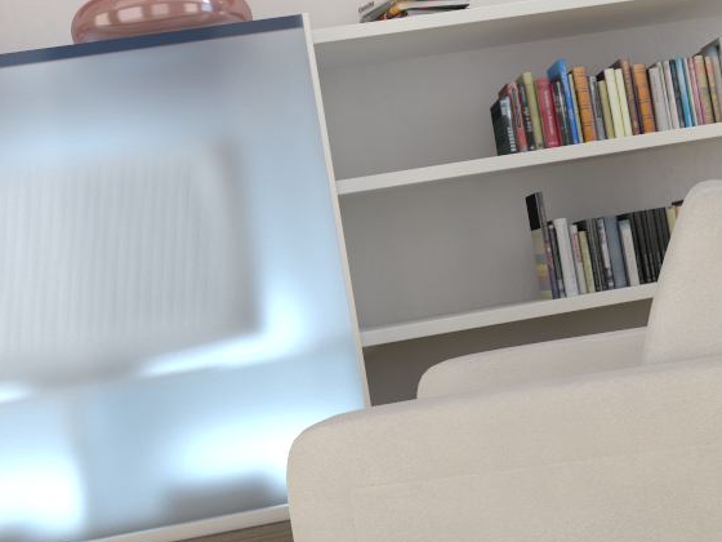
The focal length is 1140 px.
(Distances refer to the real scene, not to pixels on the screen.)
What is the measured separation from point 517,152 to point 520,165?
6 cm

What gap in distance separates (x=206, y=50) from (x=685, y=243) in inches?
72.2

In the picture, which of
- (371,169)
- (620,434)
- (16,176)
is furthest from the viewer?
(371,169)

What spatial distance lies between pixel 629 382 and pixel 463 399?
0.85ft

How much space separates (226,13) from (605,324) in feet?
5.43

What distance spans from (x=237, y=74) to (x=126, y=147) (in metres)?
0.37

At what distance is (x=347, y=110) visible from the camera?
3930 millimetres

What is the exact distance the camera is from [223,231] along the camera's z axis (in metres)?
3.24

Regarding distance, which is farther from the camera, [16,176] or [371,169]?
[371,169]

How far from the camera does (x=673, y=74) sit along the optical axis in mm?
3566

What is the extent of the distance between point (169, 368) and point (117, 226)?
416 mm

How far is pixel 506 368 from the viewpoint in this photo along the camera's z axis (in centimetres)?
252

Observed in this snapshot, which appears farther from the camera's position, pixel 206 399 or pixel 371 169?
pixel 371 169

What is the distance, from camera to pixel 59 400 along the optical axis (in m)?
3.22

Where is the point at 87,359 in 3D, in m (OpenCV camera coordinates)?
(-0.74, 0.24, 3.22)

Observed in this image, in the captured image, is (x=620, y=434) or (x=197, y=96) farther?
(x=197, y=96)

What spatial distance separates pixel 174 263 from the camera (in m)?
3.23

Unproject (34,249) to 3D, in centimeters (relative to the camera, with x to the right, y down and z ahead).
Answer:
(-89, -6, 322)

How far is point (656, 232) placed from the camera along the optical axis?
3.56m

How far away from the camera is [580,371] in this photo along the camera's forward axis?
2468 mm

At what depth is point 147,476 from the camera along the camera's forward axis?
3221mm

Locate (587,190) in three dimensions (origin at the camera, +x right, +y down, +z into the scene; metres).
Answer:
(0.79, -0.28, 3.95)

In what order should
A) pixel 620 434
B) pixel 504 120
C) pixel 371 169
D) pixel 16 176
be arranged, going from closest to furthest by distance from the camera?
pixel 620 434, pixel 16 176, pixel 504 120, pixel 371 169
